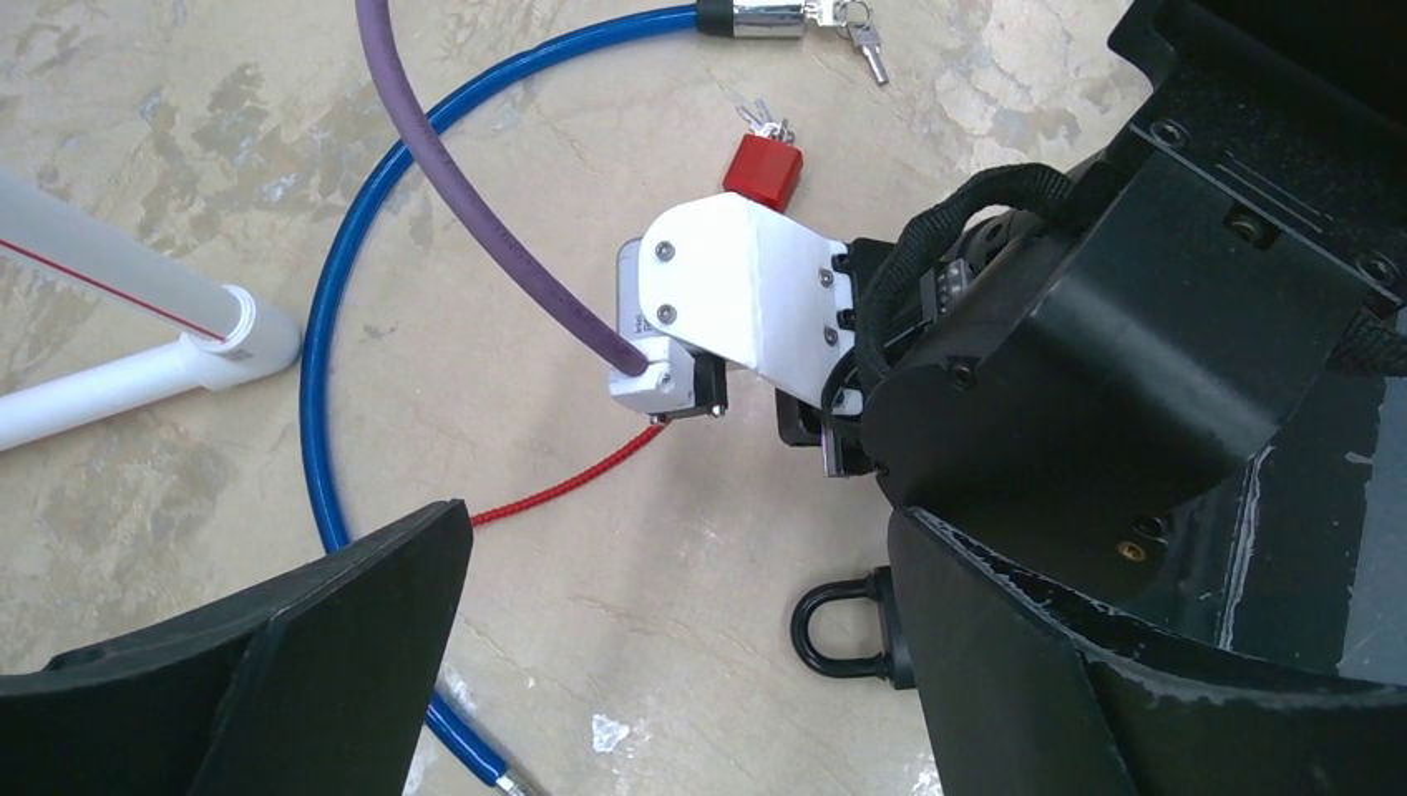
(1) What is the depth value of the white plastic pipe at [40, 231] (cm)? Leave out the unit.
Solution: 23.4
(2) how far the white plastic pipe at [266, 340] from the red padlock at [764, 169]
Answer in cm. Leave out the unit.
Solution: 25.8
